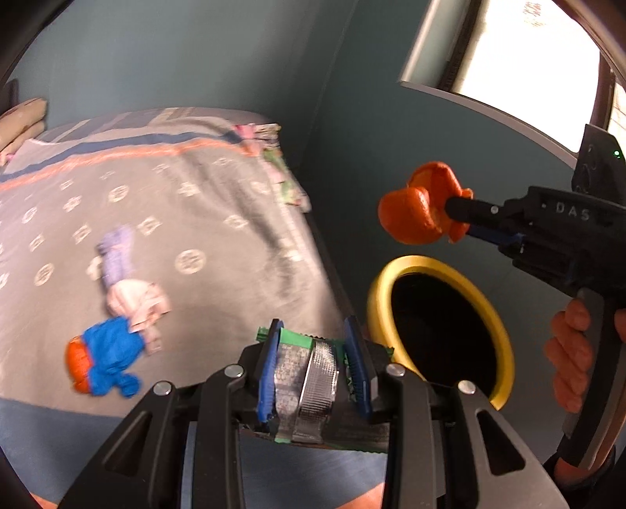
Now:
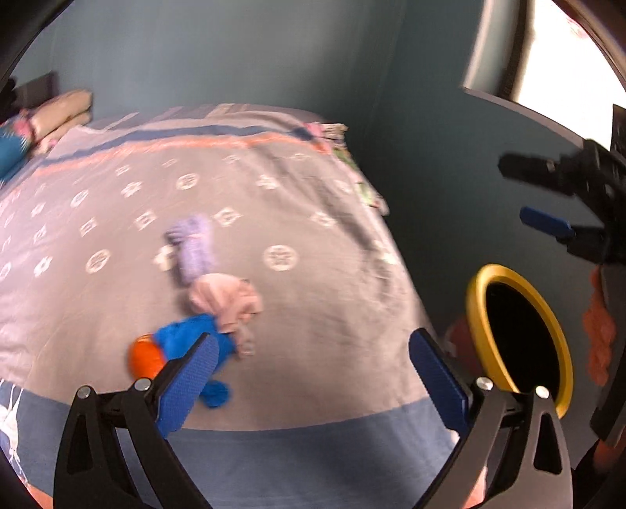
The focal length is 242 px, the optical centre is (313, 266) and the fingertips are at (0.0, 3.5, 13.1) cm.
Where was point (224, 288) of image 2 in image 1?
[134, 292]
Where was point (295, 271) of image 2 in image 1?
[202, 273]
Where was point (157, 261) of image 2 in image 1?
[89, 271]
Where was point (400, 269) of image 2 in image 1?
[307, 265]
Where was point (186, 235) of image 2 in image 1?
[109, 246]
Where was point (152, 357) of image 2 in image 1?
[80, 355]
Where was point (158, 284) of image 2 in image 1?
[90, 292]
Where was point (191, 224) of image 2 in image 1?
[115, 236]
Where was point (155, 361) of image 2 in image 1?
[82, 358]
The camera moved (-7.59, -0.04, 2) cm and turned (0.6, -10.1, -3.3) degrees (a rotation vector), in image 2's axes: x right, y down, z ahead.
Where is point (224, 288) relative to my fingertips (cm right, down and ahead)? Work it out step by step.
Match in image 1: (134, 292)
Lens distortion: too large to triangulate
Depth ≈ 23.4 cm
Right of the camera ≈ -9.1 cm
Down from the camera ≈ 2.3 cm
From the fingertips = (right, down, depth) - fingertips = (-9.1, 2.3, 23.4) - (0.0, 3.5, 13.1) = (-9.1, -1.2, 10.3) cm
Between the fingers? no
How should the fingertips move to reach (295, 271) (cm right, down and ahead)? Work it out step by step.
Match in image 1: (202, 273)
Lens distortion: too large to triangulate
Depth ≈ 32.0 cm
Right of the camera = (x - centre x) × depth / focal length = (295 - 313) × 32.0 / 242 = -2.4 cm
Down from the camera = (y - centre y) × depth / focal length = (271 - 266) × 32.0 / 242 = 0.7 cm
From the fingertips = (right, down, depth) - fingertips = (-2.4, 0.7, 32.0) - (0.0, 3.5, 13.1) = (-2.4, -2.8, 18.9) cm
Between the fingers? no
